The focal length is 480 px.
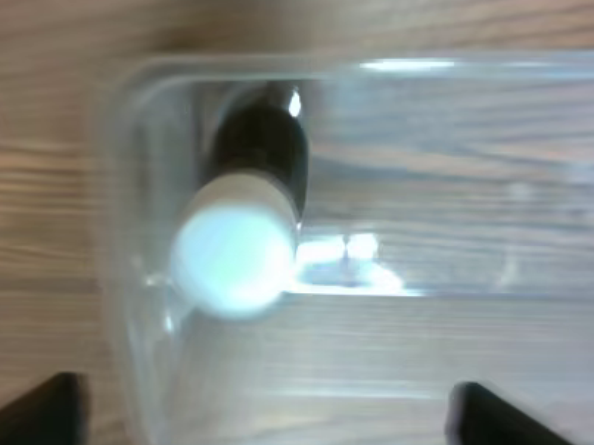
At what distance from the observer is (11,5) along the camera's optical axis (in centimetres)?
19.1

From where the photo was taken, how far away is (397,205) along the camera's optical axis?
0.760 feet

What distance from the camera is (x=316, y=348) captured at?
263 mm

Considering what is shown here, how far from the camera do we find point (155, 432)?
0.284 meters

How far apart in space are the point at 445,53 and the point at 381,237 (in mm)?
88

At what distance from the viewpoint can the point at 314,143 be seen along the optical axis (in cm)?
21.8

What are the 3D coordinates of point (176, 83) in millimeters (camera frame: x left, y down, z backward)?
(53, -60, -206)

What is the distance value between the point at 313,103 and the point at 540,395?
0.701 ft

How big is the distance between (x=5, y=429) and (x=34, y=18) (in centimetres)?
18.5

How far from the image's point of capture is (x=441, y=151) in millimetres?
222

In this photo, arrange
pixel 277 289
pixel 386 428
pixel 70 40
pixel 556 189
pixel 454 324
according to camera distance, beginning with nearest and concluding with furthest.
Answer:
pixel 277 289
pixel 70 40
pixel 556 189
pixel 454 324
pixel 386 428

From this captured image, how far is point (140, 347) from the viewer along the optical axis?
0.259 m

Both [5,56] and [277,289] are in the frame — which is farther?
[5,56]

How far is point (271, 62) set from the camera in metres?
0.204

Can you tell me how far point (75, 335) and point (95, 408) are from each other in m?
0.054

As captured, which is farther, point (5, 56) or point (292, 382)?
point (292, 382)

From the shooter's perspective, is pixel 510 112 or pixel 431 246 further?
pixel 431 246

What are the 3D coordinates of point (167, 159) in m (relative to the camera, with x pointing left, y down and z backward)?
(0.060, -0.029, -0.219)

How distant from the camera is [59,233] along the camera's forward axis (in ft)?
0.758

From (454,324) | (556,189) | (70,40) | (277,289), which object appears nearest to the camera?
(277,289)

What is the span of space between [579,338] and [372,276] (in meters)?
0.122

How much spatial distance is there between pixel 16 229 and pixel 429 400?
243 millimetres

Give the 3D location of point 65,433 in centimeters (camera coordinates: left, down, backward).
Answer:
(4.2, 3.8, -8.3)
